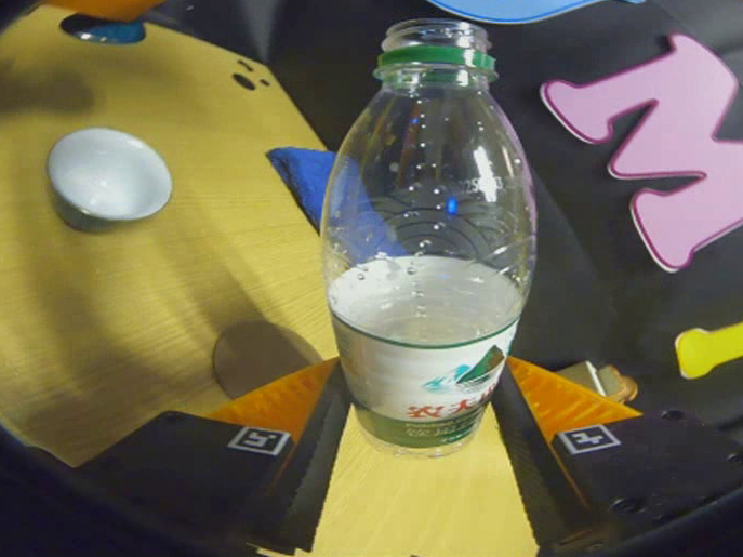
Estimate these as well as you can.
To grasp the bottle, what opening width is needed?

Approximately 6.0 cm.

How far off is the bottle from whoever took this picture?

Approximately 8.5 cm.

